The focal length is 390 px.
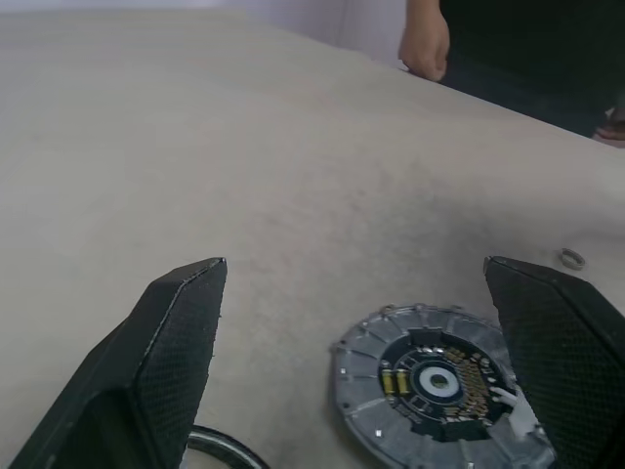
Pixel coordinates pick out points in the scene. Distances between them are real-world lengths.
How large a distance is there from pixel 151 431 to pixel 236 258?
15.9 cm

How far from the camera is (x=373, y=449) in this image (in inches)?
5.06

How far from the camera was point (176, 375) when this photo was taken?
0.069 meters

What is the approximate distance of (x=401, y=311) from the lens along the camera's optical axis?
0.575ft

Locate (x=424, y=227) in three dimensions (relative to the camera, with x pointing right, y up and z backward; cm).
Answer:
(8.1, 0.7, -28.0)

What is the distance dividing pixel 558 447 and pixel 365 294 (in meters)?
0.145

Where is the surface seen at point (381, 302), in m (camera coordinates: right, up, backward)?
(0.038, -0.037, -0.214)

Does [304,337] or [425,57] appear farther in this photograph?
[425,57]

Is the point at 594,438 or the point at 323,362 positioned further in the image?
the point at 323,362

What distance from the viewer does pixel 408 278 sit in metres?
0.232

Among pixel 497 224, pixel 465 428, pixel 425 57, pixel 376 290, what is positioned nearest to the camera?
pixel 465 428

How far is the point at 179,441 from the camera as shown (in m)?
0.071

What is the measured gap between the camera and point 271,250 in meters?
0.230

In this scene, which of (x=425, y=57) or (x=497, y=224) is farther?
(x=425, y=57)

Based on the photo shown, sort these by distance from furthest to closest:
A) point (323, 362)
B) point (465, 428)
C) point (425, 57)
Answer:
point (425, 57) → point (323, 362) → point (465, 428)

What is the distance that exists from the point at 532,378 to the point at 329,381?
0.335 ft

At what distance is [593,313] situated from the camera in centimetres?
6.6

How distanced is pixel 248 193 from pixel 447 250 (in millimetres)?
142

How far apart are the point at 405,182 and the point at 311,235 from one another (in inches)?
4.78

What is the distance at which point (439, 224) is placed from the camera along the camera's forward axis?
0.933 ft

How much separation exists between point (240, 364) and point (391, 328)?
0.067m

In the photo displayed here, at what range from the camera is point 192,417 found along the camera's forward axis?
0.078m

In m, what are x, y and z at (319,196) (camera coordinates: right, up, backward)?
(0.005, 0.029, -0.286)
